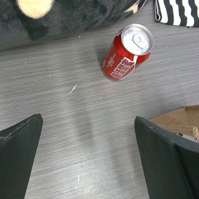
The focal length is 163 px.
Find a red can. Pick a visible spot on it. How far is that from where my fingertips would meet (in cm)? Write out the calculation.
Where the fingertips would meet: at (88, 118), depth ≈ 14.9 cm
Red can: at (127, 51), depth ≈ 24.8 cm
Ahead = object depth - fingertip depth = 24.8 - 14.9 = 9.9 cm
Right of the fingertips ≈ 5.9 cm
Down from the fingertips ≈ -9.1 cm
Distance = sqrt(ahead^2 + right^2 + down^2) = sqrt(9.9^2 + 5.9^2 + (-9.1)^2) = 14.7 cm
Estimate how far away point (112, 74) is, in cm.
32.9
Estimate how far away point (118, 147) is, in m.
0.330
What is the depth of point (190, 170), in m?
0.068
